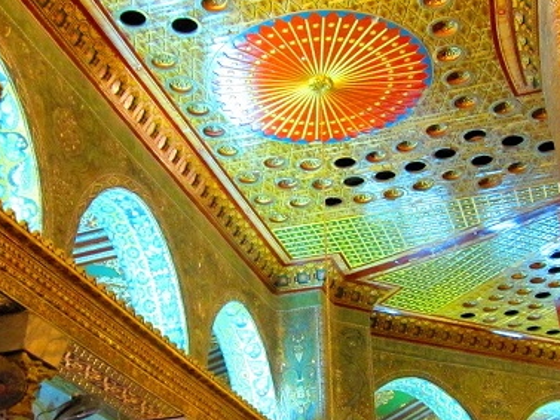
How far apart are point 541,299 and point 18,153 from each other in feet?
24.2

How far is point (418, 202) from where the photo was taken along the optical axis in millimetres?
9288

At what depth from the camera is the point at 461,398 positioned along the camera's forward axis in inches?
470

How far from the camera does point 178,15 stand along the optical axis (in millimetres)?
6809

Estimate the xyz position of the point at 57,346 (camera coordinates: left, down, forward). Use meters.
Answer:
(1.35, 0.83, 5.94)

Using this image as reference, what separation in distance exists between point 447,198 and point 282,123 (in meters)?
2.05

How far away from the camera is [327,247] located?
394 inches

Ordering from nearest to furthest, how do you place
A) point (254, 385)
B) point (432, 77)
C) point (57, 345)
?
point (57, 345) < point (432, 77) < point (254, 385)

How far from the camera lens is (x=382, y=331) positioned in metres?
11.7

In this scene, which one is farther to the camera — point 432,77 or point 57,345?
point 432,77

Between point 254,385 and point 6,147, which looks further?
point 254,385

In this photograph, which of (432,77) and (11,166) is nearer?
(11,166)

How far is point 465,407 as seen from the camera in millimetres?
11918

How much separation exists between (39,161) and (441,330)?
7.07 metres

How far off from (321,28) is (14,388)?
128 inches

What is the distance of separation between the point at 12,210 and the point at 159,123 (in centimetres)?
214

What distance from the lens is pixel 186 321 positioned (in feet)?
26.4

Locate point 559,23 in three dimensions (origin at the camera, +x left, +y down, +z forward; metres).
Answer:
(-1.55, -1.03, 5.54)

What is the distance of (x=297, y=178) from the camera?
883 cm

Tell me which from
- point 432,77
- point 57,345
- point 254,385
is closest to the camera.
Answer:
point 57,345

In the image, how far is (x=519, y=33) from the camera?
6750 mm

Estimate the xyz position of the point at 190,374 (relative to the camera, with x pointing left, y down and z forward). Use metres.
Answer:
(0.71, 1.31, 7.74)

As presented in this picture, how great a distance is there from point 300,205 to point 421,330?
11.2 feet
